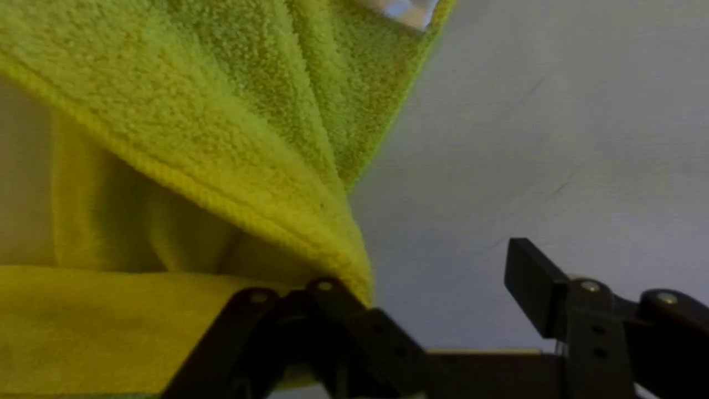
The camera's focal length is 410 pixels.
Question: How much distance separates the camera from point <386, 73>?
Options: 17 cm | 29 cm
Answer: 17 cm

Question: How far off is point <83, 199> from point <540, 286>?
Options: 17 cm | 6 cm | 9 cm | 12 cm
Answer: 17 cm

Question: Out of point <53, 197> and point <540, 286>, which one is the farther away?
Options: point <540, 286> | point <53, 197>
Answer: point <53, 197>

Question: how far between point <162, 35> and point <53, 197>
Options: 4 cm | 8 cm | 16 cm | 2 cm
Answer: 8 cm

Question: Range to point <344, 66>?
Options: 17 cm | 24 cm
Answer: 17 cm

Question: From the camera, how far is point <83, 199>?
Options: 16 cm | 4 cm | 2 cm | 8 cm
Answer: 16 cm

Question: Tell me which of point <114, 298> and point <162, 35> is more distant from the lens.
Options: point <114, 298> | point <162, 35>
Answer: point <114, 298>

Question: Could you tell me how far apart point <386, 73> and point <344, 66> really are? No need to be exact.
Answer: 2 cm

